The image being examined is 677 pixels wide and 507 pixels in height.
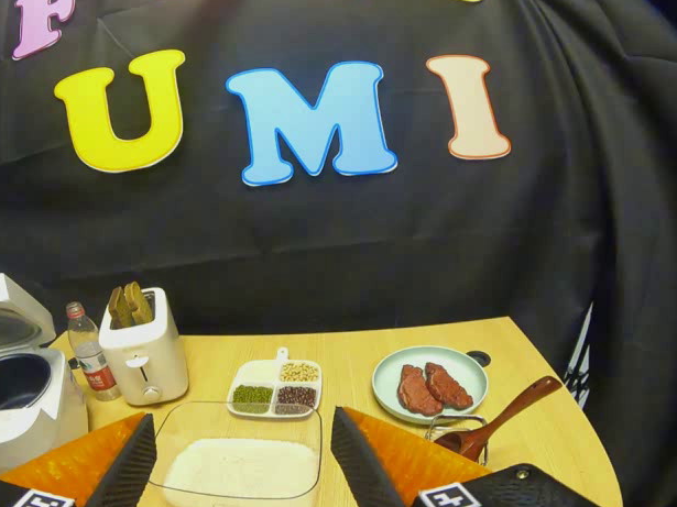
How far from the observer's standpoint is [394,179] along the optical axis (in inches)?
30.12

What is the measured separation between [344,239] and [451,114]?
42.0cm

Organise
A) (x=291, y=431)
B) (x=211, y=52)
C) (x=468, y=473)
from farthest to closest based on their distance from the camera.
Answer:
(x=211, y=52)
(x=291, y=431)
(x=468, y=473)

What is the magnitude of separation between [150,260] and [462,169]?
29.81 inches

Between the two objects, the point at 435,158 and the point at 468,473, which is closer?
the point at 468,473

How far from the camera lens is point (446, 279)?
0.833 m

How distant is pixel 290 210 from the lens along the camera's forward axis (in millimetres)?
752

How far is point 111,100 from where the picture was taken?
1.994 ft

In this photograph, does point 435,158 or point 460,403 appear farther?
point 435,158

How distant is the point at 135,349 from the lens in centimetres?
44.5

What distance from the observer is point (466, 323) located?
75.8 cm

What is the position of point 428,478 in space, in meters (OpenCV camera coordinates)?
(0.033, 0.074, 0.085)

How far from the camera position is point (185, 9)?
58.2cm

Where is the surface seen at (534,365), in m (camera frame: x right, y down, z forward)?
(0.397, 0.227, 0.583)

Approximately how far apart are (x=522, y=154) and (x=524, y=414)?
2.129 ft

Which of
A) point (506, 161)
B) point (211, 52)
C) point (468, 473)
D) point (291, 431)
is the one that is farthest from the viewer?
point (506, 161)

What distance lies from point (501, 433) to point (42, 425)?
618mm

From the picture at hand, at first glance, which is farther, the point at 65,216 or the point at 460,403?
the point at 65,216

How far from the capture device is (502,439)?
0.420 metres

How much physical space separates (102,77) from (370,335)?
883 millimetres

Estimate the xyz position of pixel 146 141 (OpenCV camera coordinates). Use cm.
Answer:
(-39.0, -28.2, 64.6)

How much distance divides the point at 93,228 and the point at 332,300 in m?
0.597

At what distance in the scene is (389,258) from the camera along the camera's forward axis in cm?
80.8
